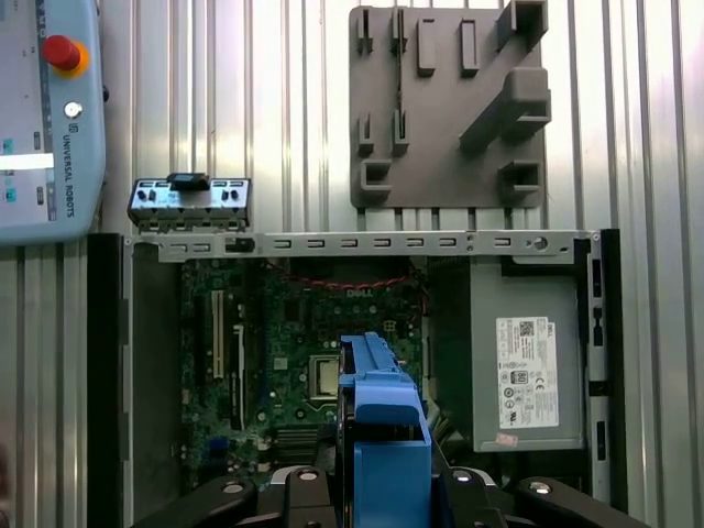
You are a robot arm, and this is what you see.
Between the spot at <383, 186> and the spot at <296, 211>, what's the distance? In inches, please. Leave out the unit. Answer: 3.9
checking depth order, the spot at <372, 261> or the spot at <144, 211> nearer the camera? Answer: spot at <144, 211>
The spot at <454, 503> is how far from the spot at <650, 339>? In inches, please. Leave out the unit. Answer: 19.0
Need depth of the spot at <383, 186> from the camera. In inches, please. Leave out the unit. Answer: 16.6
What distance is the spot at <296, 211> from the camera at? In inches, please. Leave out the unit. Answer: 18.1
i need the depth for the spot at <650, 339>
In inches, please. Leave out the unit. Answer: 18.6
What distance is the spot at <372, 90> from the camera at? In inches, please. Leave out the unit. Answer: 18.1
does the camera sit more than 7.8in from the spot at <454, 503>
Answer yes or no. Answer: no
